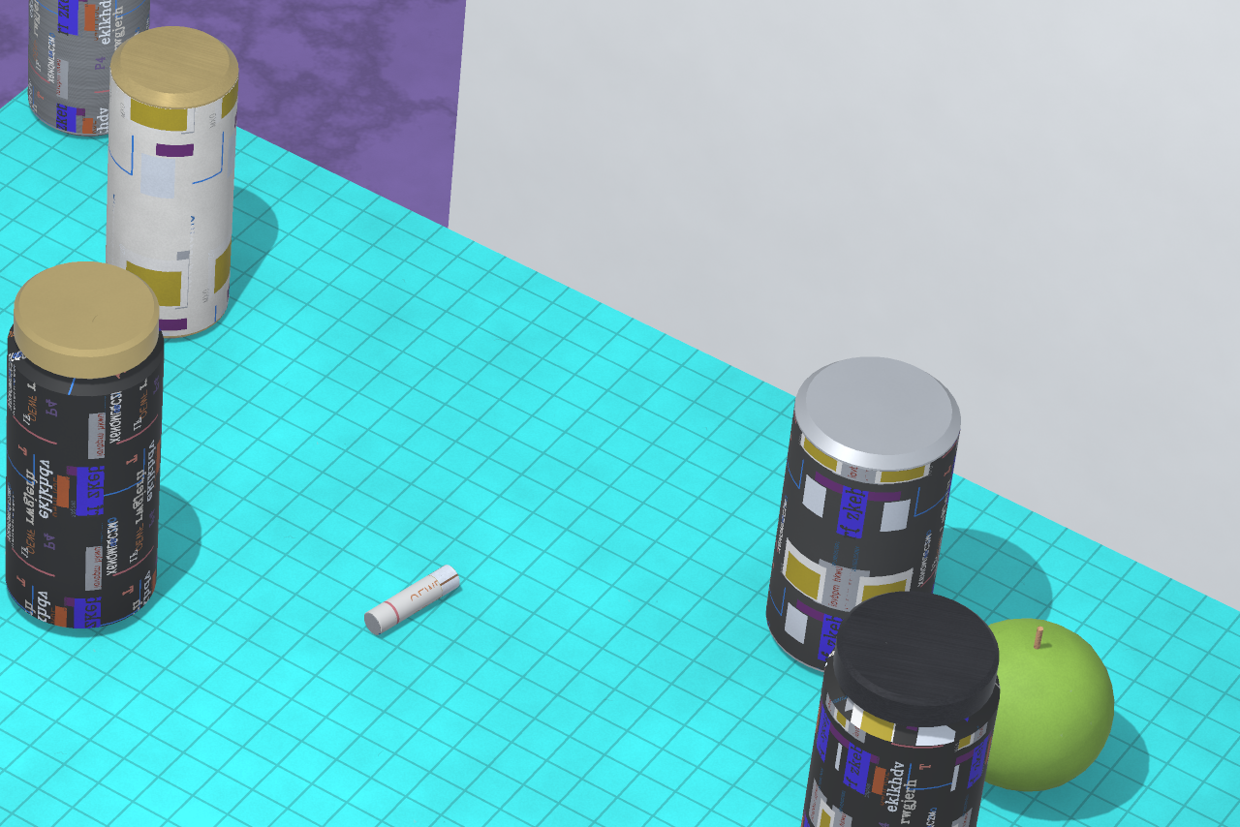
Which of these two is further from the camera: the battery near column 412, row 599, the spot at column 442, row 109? the spot at column 442, row 109
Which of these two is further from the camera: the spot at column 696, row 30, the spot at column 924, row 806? the spot at column 696, row 30
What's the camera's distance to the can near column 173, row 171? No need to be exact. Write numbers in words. two hundred twenty-three centimetres
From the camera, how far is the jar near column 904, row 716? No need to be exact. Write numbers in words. one hundred ninety-seven centimetres
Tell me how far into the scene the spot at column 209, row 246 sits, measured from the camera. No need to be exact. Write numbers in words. two hundred twenty-seven centimetres
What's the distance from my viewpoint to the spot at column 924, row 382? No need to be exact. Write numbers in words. two hundred thirteen centimetres
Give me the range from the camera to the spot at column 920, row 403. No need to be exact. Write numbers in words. two hundred twelve centimetres
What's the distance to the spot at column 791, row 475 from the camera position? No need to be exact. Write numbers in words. two hundred thirteen centimetres
